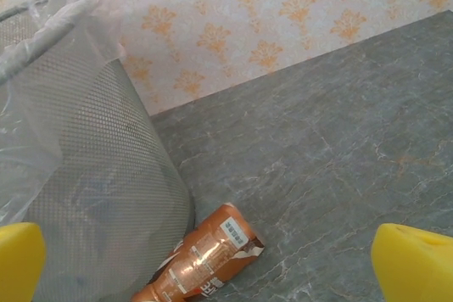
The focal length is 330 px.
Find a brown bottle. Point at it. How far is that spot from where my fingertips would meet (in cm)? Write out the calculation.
Where the fingertips would meet: at (208, 239), depth ≈ 9.3 cm
Brown bottle: at (202, 257), depth ≈ 31.0 cm
Ahead = object depth - fingertip depth = 31.0 - 9.3 = 21.7 cm
Right of the fingertips ≈ -0.5 cm
Down from the fingertips ≈ 9.9 cm
Distance = sqrt(ahead^2 + right^2 + down^2) = sqrt(21.7^2 + (-0.5)^2 + 9.9^2) = 23.9 cm
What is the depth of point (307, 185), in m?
0.386
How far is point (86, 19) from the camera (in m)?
0.235
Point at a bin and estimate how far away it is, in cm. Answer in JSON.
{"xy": [85, 193], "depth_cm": 25.0}
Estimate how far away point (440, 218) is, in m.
0.304
